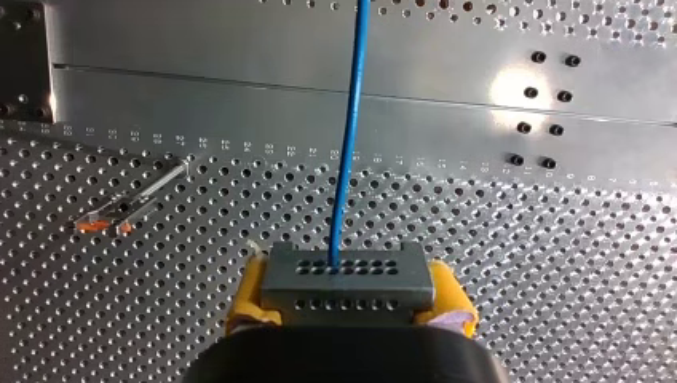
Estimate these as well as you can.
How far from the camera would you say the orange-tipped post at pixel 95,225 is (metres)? 0.291 m
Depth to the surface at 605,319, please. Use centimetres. 49.6 cm
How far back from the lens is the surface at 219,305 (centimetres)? 48.9 cm
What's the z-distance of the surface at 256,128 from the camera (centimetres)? 43.3 cm
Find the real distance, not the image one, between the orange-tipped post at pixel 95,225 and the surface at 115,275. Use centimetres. 20.5 cm
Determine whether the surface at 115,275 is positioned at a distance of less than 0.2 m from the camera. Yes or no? No
